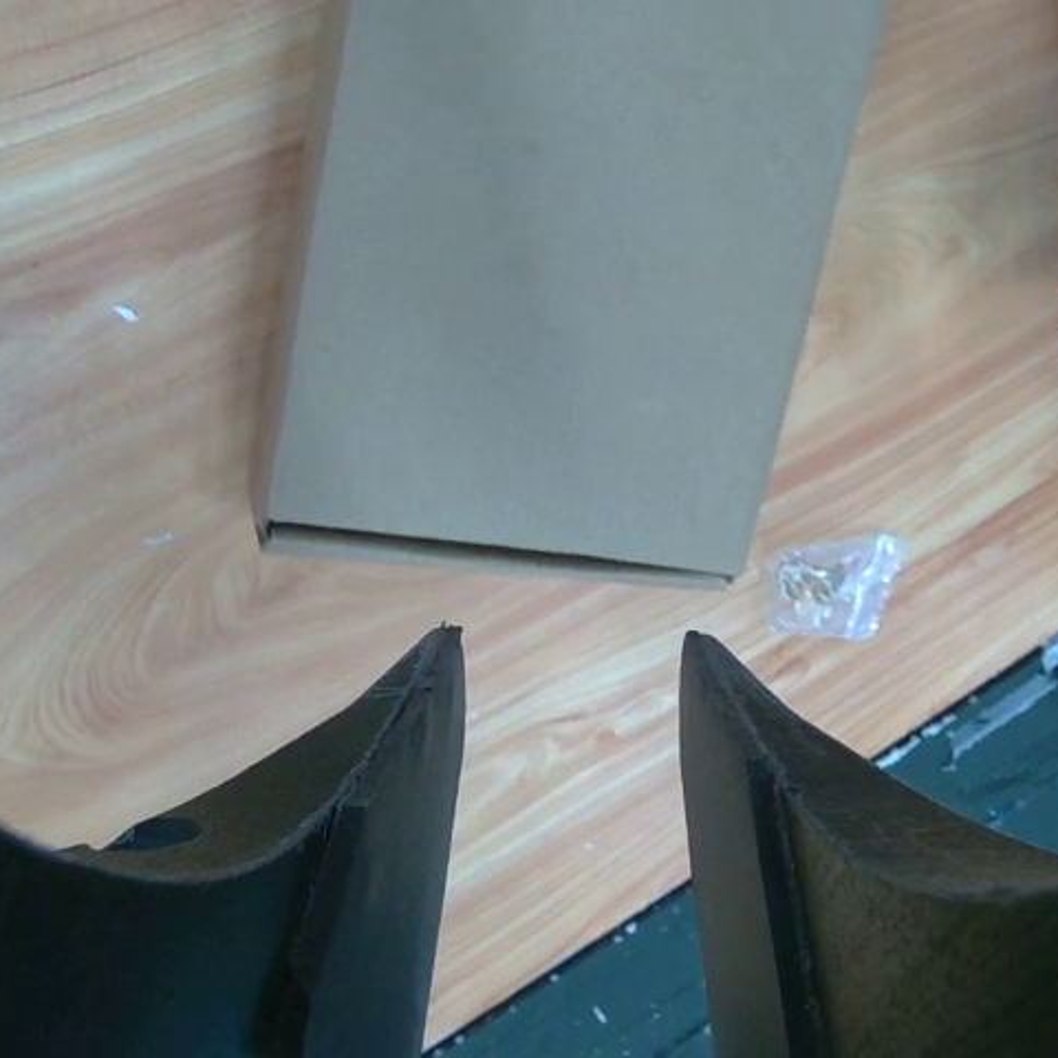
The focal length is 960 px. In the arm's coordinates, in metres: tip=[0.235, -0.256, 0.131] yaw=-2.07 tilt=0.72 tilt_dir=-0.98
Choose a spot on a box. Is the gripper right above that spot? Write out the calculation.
Box: pixel (578, 159)
Going straight down, the gripper lands at: (426, 515)
Error right in the picture ≈ 0.038 m
Error up in the picture ≈ 0.083 m
Picture right, in the arm's axes = (cos(yaw), sin(yaw)) = (cos(-2.07), sin(-2.07)) = (-0.479, -0.878)
Picture up, in the arm's axes = (-sin(yaw), cos(yaw)) = (0.878, -0.479)
Move = error right × picture right + error up × picture up = 0.038 × (-0.479, -0.878) + 0.083 × (0.878, -0.479) = (0.055, -0.073) m
Goal = tip + move = (0.235, -0.256) + (0.055, -0.073) = (0.290, -0.329) m
Distance to move = √(0.055² + (-0.073)²) = 0.091 m
Lined up (within 0.02 m)? 0.091 ≥ 0.02, so no
